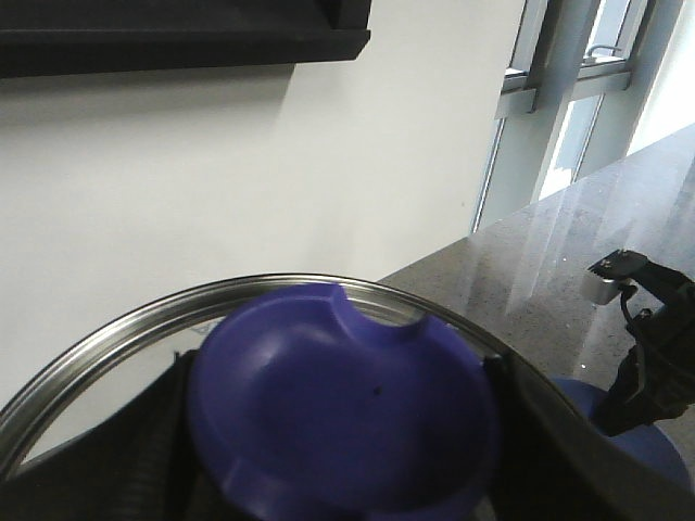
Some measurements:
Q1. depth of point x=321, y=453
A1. 9.2 centimetres.

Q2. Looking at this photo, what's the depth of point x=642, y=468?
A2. 7.0 centimetres.

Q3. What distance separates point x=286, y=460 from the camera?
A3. 9.0 centimetres.

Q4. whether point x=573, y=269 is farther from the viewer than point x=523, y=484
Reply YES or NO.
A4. YES.

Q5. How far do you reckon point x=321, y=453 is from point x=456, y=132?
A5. 62.8 centimetres.

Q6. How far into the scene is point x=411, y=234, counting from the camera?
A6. 70.7 centimetres.

